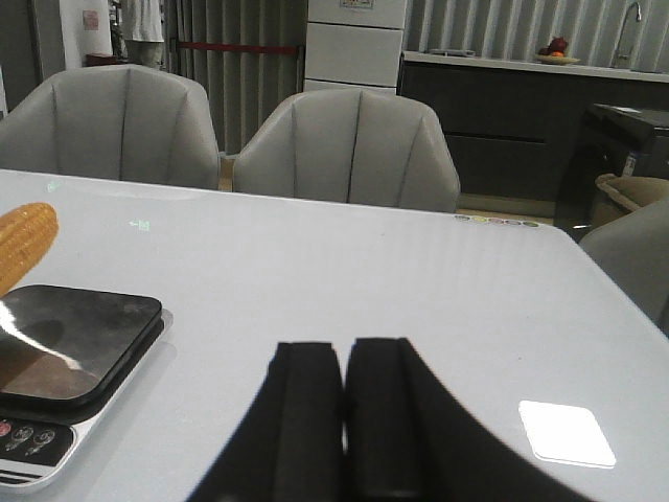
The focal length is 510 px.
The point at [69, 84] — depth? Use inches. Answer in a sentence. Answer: The camera is separated from the point at [69, 84] by 45 in.
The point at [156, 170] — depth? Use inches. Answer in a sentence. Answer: The camera is separated from the point at [156, 170] by 46 in.
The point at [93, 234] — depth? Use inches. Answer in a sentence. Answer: The camera is separated from the point at [93, 234] by 27 in.
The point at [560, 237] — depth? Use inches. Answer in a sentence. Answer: The camera is separated from the point at [560, 237] by 32 in.
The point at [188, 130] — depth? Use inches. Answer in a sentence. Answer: The camera is separated from the point at [188, 130] by 44 in.
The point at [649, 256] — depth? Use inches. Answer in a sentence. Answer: The camera is separated from the point at [649, 256] by 29 in.
